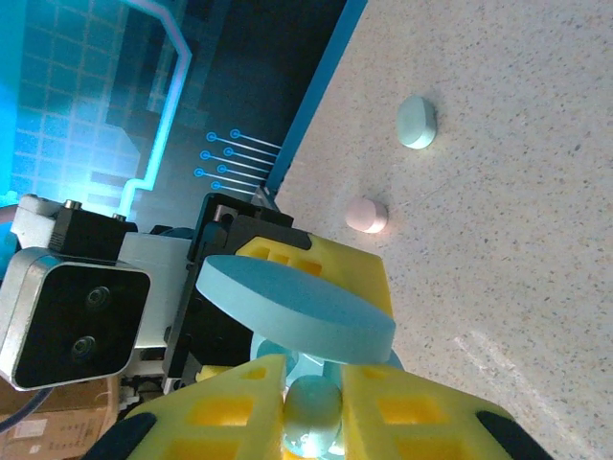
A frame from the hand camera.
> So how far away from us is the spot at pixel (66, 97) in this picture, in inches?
Looks like 21.5 inches.
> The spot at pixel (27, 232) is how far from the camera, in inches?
Looks like 5.6 inches.
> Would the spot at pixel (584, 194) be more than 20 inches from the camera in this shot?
No
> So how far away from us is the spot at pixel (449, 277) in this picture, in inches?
The depth is 15.0 inches.
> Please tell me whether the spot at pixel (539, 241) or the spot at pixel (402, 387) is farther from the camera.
The spot at pixel (539, 241), it's more distant.
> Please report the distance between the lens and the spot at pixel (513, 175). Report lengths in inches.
The depth is 13.4 inches.
